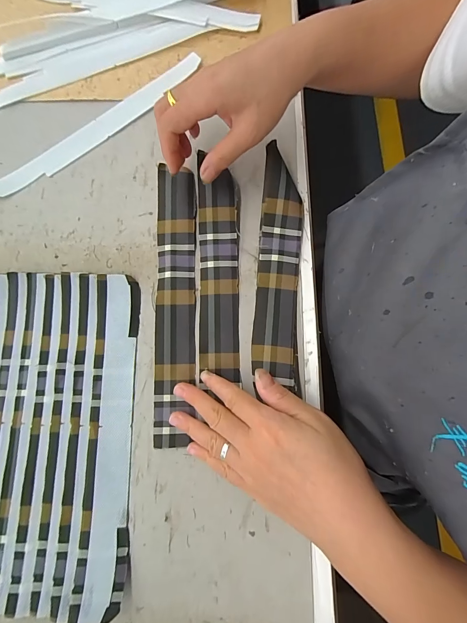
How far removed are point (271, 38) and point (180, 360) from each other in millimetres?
258

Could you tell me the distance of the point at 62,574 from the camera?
213 millimetres

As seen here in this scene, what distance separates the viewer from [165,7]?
1.088 feet

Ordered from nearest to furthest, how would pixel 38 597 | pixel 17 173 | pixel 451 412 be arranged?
pixel 451 412 → pixel 38 597 → pixel 17 173

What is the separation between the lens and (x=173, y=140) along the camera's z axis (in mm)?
242

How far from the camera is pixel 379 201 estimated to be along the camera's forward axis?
0.733ft

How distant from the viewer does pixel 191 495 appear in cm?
23.4

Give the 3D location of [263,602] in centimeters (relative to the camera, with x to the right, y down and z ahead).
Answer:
(2.2, 21.7, 21.5)

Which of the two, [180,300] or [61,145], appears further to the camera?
[61,145]

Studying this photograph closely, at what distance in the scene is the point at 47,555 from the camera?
218 millimetres

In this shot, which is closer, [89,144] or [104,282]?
[104,282]

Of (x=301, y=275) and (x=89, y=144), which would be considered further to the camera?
(x=89, y=144)

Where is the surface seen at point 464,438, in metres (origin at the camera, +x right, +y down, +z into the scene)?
(0.114, 0.063, 0.145)

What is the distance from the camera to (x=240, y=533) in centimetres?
22.7

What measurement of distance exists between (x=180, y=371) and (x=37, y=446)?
13.0 cm

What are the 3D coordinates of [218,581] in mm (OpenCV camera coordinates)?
(-12, 205, 219)

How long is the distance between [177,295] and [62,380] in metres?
0.12

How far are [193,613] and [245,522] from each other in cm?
7.2

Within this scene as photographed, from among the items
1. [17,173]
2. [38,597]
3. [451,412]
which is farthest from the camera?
[17,173]

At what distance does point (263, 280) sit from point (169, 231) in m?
0.10

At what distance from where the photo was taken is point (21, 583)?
0.21 metres

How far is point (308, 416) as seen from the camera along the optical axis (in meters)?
0.20

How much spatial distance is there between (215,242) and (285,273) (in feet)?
0.23
